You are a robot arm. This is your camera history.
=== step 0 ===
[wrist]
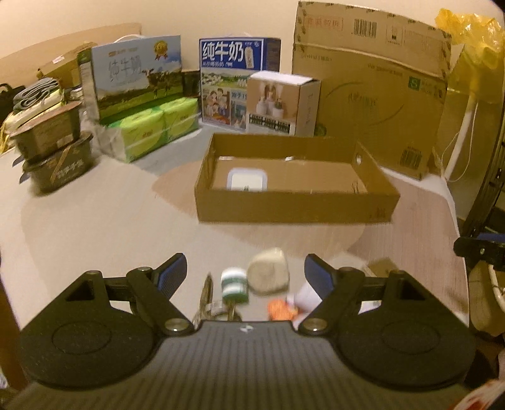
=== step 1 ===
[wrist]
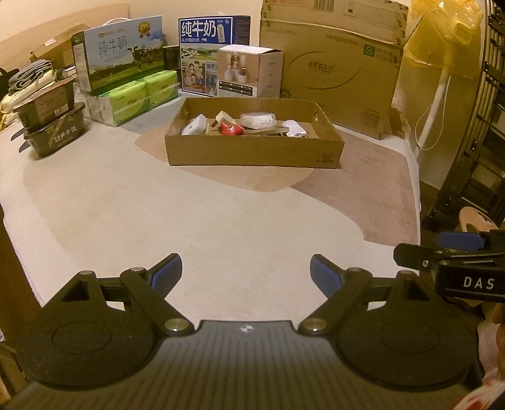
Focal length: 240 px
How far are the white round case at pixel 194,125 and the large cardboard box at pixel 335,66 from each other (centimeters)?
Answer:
39.4
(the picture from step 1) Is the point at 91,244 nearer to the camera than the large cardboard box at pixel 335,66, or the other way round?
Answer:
point at 91,244
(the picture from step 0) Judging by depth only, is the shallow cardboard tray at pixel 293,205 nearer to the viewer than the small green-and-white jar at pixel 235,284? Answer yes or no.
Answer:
No.
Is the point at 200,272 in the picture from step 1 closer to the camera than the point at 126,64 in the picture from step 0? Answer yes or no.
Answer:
Yes.
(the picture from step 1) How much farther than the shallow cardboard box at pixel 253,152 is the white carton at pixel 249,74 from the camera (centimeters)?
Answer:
10.2
